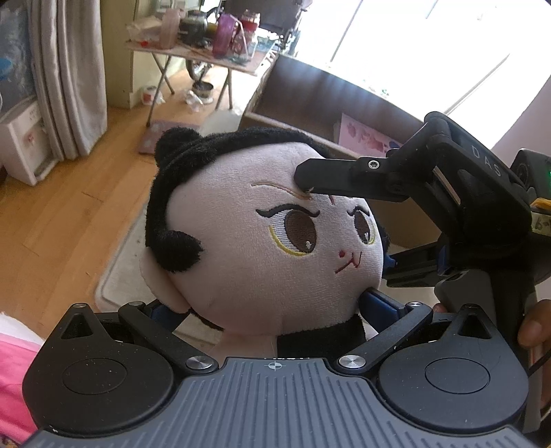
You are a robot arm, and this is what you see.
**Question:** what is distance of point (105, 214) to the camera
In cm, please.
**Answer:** 80.7 centimetres

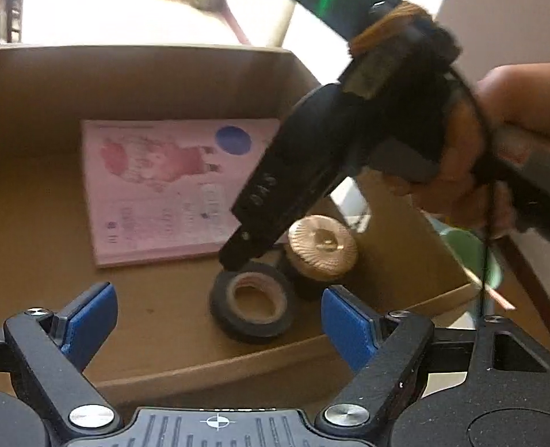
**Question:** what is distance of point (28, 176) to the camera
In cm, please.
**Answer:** 31.8 centimetres

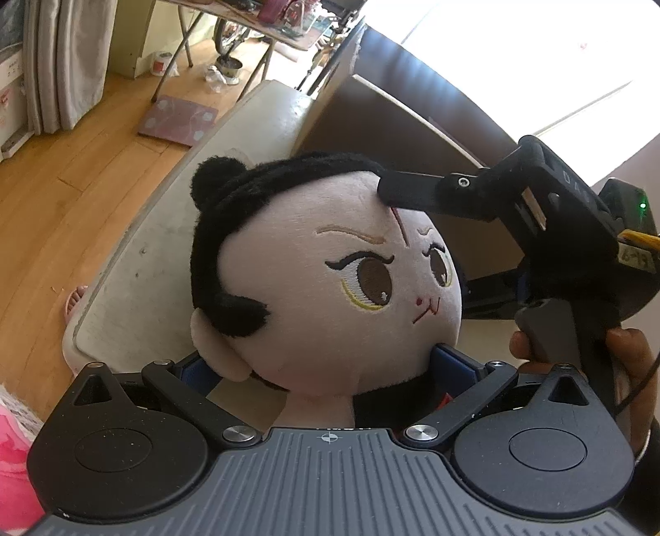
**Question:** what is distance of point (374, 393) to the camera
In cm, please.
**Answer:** 12.0 centimetres

